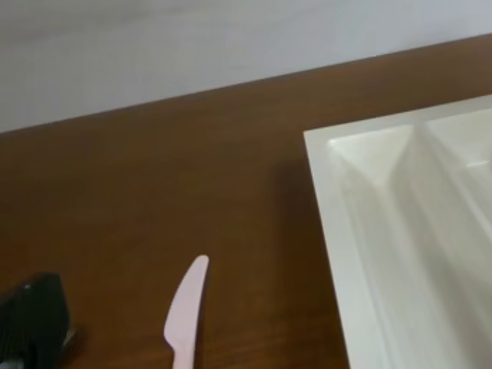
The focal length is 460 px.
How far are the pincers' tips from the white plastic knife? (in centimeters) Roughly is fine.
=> About 23 cm
